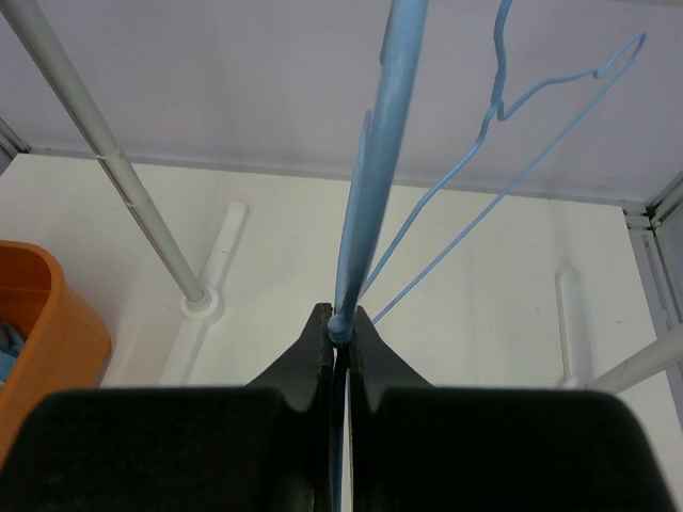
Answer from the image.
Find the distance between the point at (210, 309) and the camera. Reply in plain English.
The point at (210, 309) appears at a camera distance of 58 centimeters.
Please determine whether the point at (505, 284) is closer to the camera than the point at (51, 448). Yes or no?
no
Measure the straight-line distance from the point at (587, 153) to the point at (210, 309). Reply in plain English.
The estimated distance from the point at (210, 309) to the point at (587, 153) is 61 centimeters.
